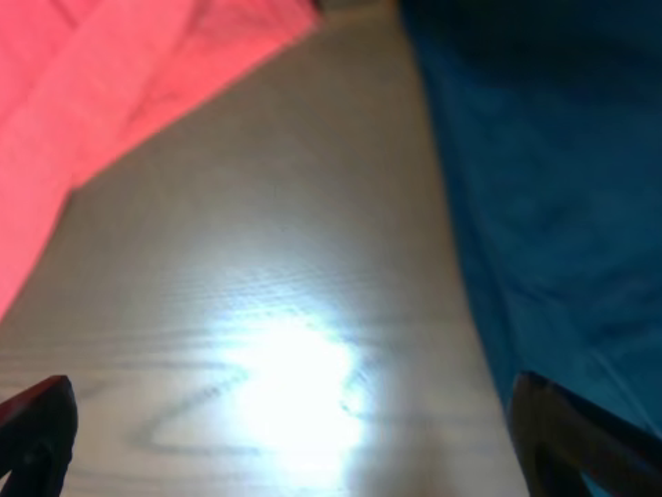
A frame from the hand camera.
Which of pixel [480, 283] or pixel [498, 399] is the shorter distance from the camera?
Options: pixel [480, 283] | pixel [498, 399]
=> pixel [480, 283]
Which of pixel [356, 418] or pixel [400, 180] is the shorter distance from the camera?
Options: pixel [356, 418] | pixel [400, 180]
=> pixel [400, 180]
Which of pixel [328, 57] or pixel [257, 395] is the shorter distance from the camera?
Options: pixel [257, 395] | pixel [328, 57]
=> pixel [328, 57]
